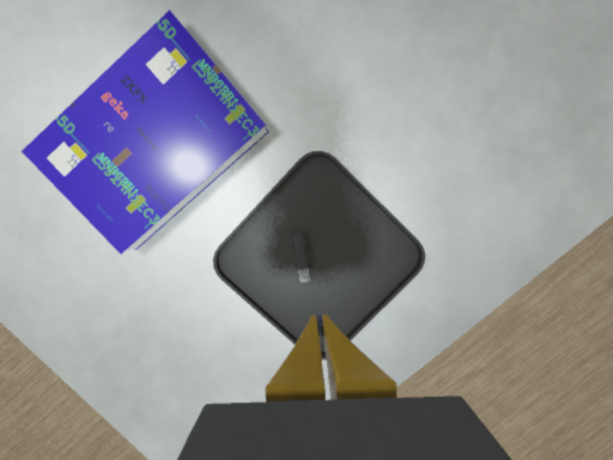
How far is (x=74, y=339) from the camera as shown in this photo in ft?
0.95

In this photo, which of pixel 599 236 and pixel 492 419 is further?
pixel 492 419

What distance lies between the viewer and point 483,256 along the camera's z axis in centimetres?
28.9

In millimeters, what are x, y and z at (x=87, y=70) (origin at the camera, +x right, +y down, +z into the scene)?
(-228, -166, 259)

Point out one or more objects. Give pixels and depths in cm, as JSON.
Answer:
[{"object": "book", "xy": [146, 135], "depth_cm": 24.3}, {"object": "tray", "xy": [338, 244], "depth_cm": 28.1}]

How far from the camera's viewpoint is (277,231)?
278 mm

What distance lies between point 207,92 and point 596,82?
16.28 inches

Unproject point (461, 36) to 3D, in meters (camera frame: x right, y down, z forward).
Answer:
(0.164, -0.204, 0.262)

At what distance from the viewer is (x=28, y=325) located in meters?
0.29

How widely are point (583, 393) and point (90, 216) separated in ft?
5.86

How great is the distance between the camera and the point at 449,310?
11.62 inches

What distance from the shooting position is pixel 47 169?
0.24 meters

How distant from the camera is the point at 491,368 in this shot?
1.05 m

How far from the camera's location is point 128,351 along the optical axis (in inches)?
11.52

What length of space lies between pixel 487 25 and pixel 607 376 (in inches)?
63.11

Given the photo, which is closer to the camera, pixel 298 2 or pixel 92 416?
pixel 298 2

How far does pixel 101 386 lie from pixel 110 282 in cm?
13.0

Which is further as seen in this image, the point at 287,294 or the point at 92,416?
the point at 92,416
